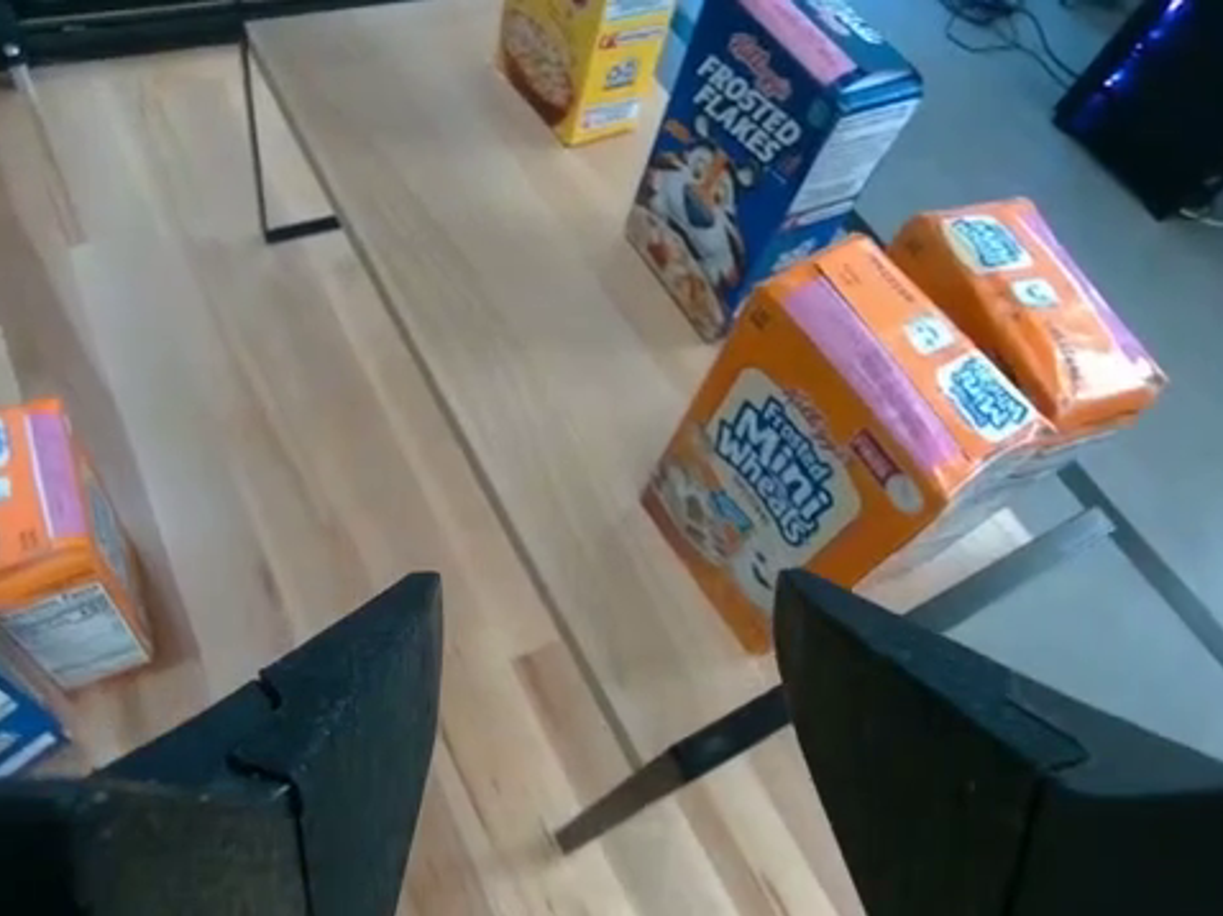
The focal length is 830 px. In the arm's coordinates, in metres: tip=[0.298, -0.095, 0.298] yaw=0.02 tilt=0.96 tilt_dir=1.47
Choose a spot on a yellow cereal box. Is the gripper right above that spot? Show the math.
Yellow cereal box: pixel (579, 52)
Spot straight below the gripper: (445, 887)
Gap right in the picture: about 0.024 m
Gap up in the picture: about 0.313 m
Picture right, in the arm's axes = (cos(yaw), sin(yaw)) = (cos(0.02), sin(0.02)) = (1.000, 0.020)
Picture up, in the arm's axes = (-sin(yaw), cos(yaw)) = (-0.020, 1.000)
Move = gap right * picture right + gap up * picture up = 0.024 * (1.000, 0.020) + 0.313 * (-0.020, 1.000) = (0.018, 0.313) m
New position = tip + move = (0.298, -0.095) + (0.018, 0.313) = (0.316, 0.218) m
Length of the move = sqrt(0.018^2 + 0.313^2) = 0.314 m
Lined up (within 0.02 m)? 0.314 >= 0.02, so no
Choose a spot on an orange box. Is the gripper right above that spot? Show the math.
Orange box: pixel (49, 566)
Spot straight below the gripper: (445, 887)
Gap right in the picture: about -0.150 m
Gap up in the picture: about 0.081 m
Picture right, in the arm's axes = (cos(yaw), sin(yaw)) = (cos(0.02), sin(0.02)) = (1.000, 0.020)
Picture up, in the arm's axes = (-sin(yaw), cos(yaw)) = (-0.020, 1.000)
Move = gap right * picture right + gap up * picture up = -0.150 * (1.000, 0.020) + 0.081 * (-0.020, 1.000) = (-0.152, 0.078) m
New position = tip + move = (0.298, -0.095) + (-0.152, 0.078) = (0.146, -0.017) m
Length of the move = sqrt((-0.152)^2 + 0.078^2) = 0.171 m
Lined up (within 0.02 m)? 0.171 >= 0.02, so no
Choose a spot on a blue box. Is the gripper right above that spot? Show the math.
Blue box: pixel (794, 101)
Spot straight below the gripper: (445, 887)
Gap right in the picture: about 0.082 m
Gap up in the picture: about 0.204 m
Picture right, in the arm's axes = (cos(yaw), sin(yaw)) = (cos(0.02), sin(0.02)) = (1.000, 0.020)
Picture up, in the arm's axes = (-sin(yaw), cos(yaw)) = (-0.020, 1.000)
Move = gap right * picture right + gap up * picture up = 0.082 * (1.000, 0.020) + 0.204 * (-0.020, 1.000) = (0.078, 0.206) m
New position = tip + move = (0.298, -0.095) + (0.078, 0.206) = (0.376, 0.111) m
Length of the move = sqrt(0.078^2 + 0.206^2) = 0.220 m
Lined up (within 0.02 m)? 0.220 >= 0.02, so no
